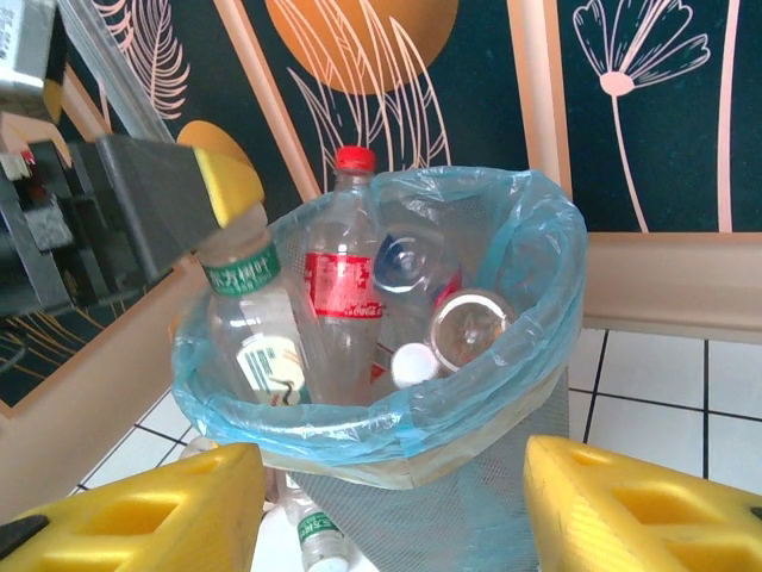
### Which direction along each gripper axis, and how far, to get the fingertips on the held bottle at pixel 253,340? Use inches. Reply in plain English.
The TCP reaches the held bottle at pixel 253,340 after a tool-frame translation of 3.1 inches to the left, 3.1 inches down and 6.6 inches forward.

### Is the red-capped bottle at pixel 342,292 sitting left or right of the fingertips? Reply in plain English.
To line up with the red-capped bottle at pixel 342,292, the gripper must shift left.

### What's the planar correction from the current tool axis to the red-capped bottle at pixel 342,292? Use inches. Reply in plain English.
To center the red-capped bottle at pixel 342,292 on the tool axis, the gripper moves 1.2 inches to the left and 3.1 inches down.

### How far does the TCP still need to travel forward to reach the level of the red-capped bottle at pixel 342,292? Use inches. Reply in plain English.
The along-axis distance from the fingertips to the red-capped bottle at pixel 342,292 works out to 9.1 inches.

